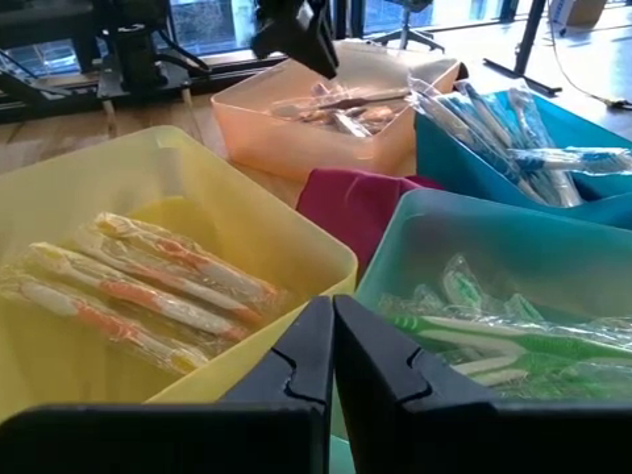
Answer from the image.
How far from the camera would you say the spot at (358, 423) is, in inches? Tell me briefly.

From the viewpoint of this photo, the spot at (358, 423) is 3.2 in away.

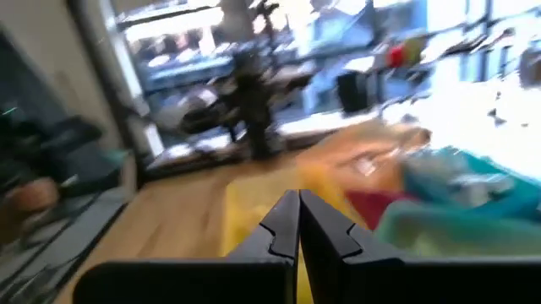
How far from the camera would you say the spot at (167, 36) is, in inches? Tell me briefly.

From the viewpoint of this photo, the spot at (167, 36) is 136.4 in away.

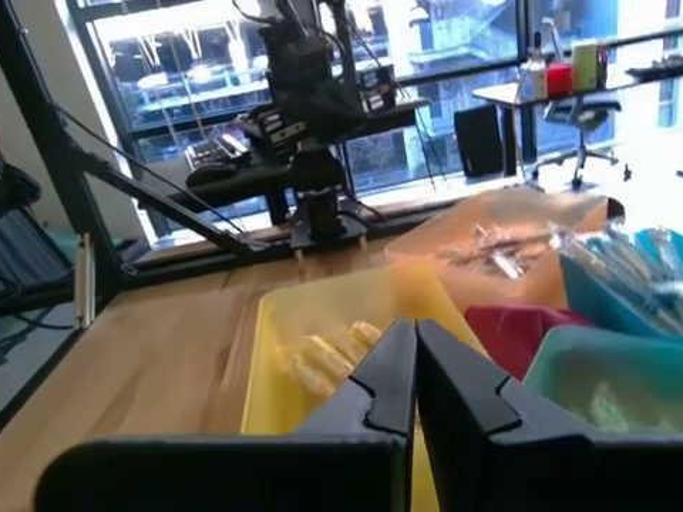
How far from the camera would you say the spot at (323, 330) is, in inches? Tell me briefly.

From the viewpoint of this photo, the spot at (323, 330) is 20.5 in away.

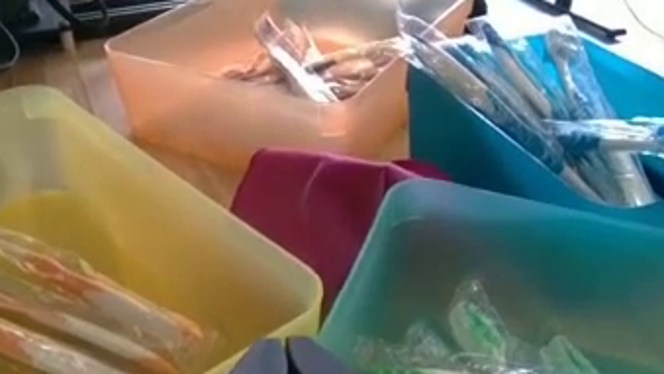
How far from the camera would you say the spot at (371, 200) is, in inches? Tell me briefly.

From the viewpoint of this photo, the spot at (371, 200) is 12.3 in away.

